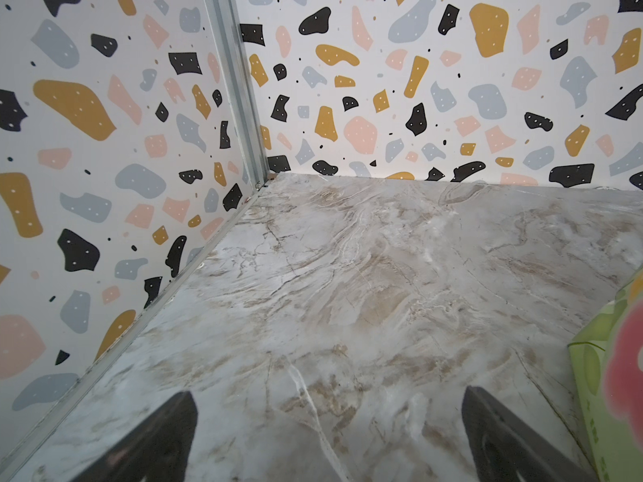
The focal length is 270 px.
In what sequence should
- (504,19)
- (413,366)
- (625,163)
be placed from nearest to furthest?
(413,366), (504,19), (625,163)

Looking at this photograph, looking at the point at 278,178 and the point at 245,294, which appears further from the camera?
the point at 278,178

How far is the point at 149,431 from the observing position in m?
0.076

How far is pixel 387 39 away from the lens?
38.7cm

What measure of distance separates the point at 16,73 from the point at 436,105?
0.462m

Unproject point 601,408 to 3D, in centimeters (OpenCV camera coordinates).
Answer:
(15.3, 8.5, 13.8)

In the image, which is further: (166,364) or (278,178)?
(278,178)

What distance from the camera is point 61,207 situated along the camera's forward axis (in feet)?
0.859

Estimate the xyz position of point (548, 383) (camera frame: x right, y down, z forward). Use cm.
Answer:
(16.4, 9.7, 18.5)

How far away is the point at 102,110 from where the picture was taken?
0.289 m

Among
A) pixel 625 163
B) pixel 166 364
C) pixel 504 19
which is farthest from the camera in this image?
pixel 625 163

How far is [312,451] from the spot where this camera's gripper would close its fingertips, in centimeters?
10.7

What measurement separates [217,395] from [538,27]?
1.708ft

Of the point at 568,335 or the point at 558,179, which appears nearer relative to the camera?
the point at 568,335

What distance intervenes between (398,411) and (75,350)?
1.031 ft

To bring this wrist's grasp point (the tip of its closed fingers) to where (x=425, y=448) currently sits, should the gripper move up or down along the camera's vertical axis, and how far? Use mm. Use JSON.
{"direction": "down", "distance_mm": 69}

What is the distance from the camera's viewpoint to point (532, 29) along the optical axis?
34.0 centimetres

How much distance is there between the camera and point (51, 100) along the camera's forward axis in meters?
0.252

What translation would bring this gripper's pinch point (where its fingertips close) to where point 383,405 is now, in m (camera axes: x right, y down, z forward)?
(0.041, 0.056, 0.093)

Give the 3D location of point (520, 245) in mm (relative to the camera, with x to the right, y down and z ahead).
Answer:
(226, 5, 298)

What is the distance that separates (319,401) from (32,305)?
0.263m

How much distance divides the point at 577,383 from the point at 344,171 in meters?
0.422

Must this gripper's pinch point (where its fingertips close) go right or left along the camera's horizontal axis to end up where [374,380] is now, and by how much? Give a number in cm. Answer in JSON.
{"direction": "right", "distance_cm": 3.7}

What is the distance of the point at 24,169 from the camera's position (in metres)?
0.236

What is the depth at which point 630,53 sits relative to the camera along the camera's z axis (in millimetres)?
326

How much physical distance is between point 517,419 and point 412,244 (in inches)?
10.00

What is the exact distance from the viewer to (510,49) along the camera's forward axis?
0.356 metres
